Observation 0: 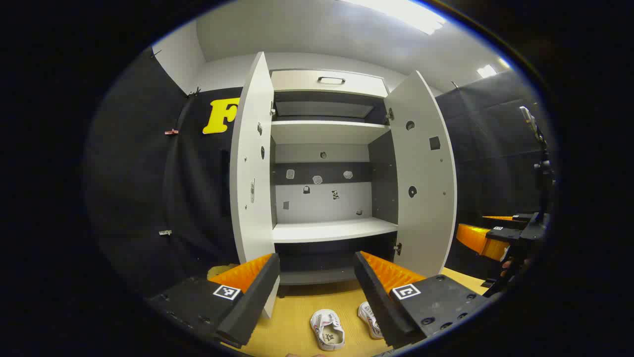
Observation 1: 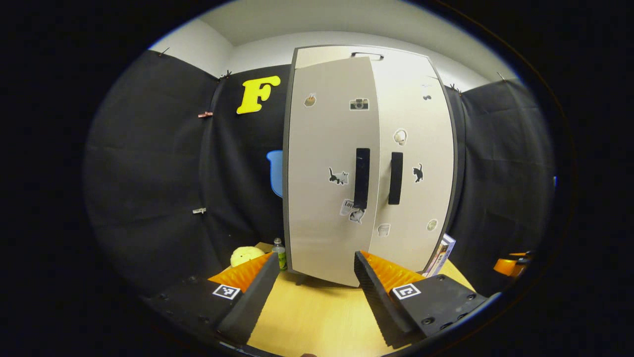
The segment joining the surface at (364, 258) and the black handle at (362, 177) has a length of 22.3cm.
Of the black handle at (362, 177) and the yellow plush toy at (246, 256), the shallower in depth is the black handle.
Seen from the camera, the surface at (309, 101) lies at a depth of 36.6cm.
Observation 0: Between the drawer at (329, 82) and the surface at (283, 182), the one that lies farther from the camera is the surface at (283, 182).
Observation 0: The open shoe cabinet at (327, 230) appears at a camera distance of 58.0cm.
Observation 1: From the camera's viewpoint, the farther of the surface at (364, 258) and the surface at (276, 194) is the surface at (276, 194).
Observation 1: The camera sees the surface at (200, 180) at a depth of 84.4cm.
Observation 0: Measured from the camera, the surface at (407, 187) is 47.5cm away.
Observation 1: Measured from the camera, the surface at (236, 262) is 54.5cm away.
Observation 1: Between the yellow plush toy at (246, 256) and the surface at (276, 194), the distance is 41.9cm.
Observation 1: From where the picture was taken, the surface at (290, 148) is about 40.2cm away.
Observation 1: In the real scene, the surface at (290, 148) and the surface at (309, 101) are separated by 15.1cm, point to point.
